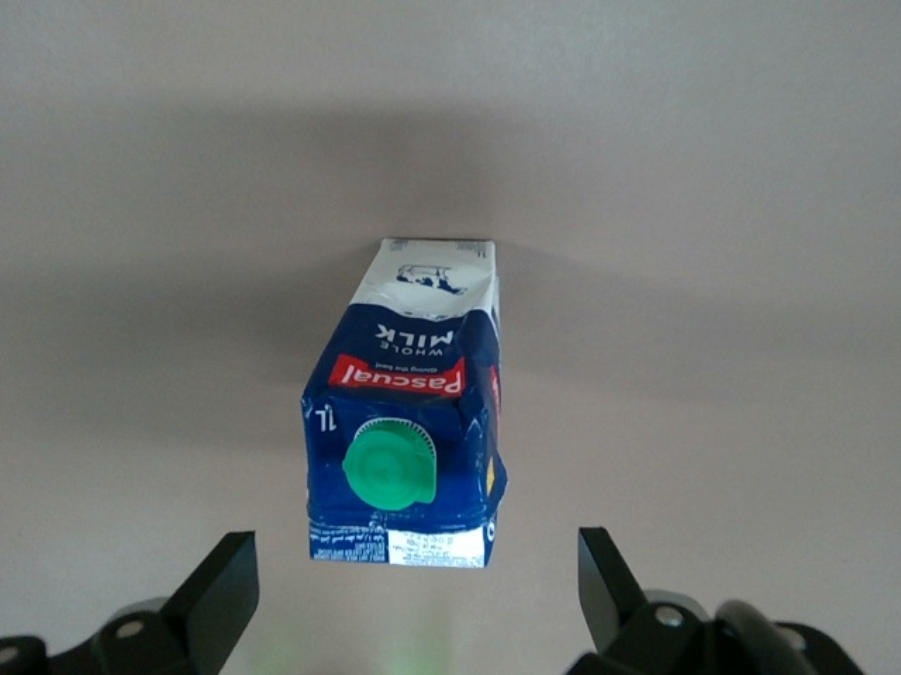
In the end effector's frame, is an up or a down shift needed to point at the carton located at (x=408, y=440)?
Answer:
Up.
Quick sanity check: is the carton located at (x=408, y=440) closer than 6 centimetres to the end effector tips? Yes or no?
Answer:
Yes.
